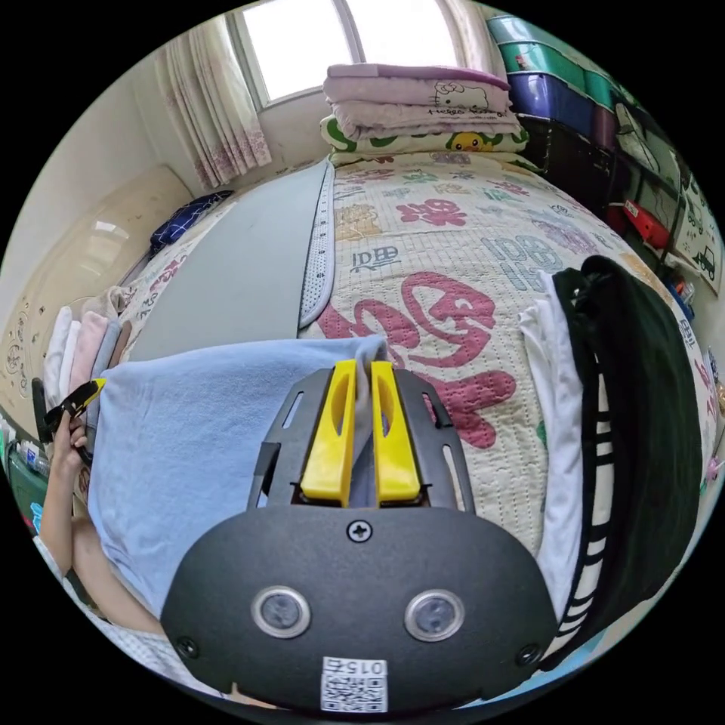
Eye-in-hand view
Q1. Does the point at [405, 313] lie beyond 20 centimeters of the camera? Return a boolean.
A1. true

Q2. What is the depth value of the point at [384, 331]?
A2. 25.9 centimeters

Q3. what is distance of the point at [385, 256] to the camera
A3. 32.8 centimeters

